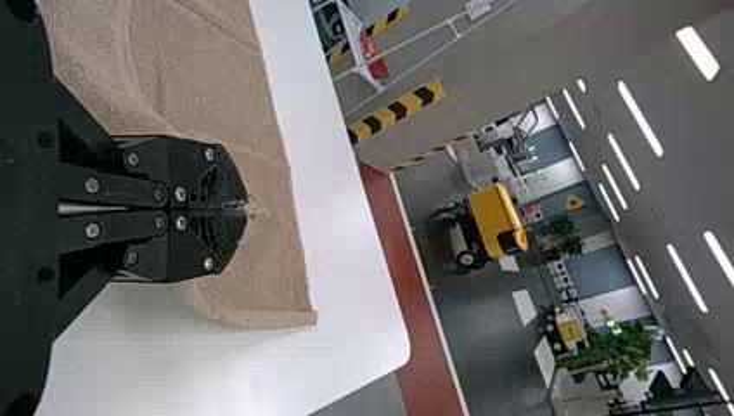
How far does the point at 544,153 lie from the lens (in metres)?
12.553

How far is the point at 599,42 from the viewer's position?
2.215 m

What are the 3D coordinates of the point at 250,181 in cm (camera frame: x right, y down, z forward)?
(-13.5, -2.8, 41.5)

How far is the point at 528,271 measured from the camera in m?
9.284

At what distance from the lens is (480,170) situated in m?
6.870

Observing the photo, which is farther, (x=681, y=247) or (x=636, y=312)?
(x=636, y=312)

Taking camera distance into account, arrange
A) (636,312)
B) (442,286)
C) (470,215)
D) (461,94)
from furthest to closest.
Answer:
1. (636,312)
2. (470,215)
3. (442,286)
4. (461,94)

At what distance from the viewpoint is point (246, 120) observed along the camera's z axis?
0.446 m

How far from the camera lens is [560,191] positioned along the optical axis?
40.175 ft

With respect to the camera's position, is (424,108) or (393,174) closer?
(424,108)

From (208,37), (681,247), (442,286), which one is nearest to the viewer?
(208,37)

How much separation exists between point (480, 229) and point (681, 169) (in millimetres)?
3082

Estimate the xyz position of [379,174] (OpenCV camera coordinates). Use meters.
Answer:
(0.061, -0.267, 3.129)

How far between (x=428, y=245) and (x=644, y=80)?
12.316 ft

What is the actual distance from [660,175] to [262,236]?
7.044m

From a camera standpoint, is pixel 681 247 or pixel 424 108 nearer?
pixel 424 108

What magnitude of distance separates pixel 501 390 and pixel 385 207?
7.547 feet

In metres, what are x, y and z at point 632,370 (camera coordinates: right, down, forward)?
(4.880, 3.069, 6.986)

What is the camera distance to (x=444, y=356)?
281.3 centimetres

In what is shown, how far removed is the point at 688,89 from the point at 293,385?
193.07 inches

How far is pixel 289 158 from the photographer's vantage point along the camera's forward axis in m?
0.518

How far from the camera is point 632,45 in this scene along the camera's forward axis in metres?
2.333

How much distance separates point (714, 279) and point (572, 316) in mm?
2646
